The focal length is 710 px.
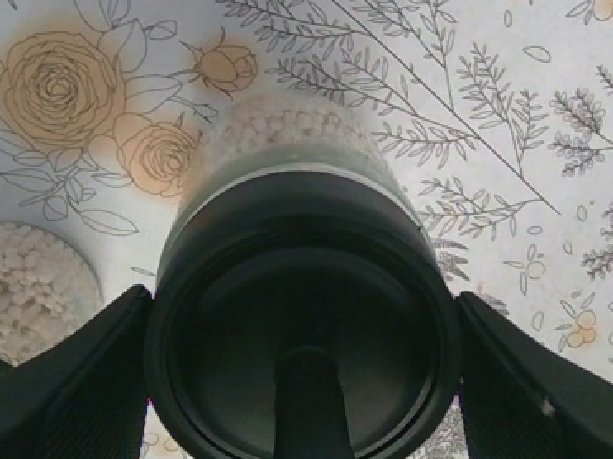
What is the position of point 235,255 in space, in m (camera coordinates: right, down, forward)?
(-0.013, 0.005, 0.128)

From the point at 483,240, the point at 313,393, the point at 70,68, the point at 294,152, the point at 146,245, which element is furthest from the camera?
the point at 483,240

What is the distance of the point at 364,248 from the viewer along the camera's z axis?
12.9cm

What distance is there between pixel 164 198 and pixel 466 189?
114 mm

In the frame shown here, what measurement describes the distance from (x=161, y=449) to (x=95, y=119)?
0.138m

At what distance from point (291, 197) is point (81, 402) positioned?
0.054m

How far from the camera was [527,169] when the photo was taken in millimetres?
274

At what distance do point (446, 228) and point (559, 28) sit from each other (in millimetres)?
85

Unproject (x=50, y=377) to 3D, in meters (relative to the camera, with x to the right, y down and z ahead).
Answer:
(-0.034, 0.020, 0.096)

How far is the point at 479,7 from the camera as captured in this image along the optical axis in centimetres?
24.9

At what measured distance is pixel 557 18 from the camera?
255 mm

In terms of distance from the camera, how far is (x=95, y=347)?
0.107m

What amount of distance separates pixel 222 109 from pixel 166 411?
13.6 cm

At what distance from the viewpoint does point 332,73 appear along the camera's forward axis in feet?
0.818

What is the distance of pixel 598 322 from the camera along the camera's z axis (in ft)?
1.002

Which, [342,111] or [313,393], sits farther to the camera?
[342,111]

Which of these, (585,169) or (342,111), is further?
(585,169)

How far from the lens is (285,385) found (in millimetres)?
122

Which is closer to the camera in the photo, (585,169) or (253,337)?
(253,337)

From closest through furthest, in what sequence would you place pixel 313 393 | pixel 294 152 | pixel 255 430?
pixel 313 393 < pixel 255 430 < pixel 294 152

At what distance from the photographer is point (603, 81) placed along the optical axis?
266 millimetres

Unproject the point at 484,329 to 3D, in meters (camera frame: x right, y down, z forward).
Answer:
(0.031, 0.017, 0.123)

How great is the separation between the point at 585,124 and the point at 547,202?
0.033 metres
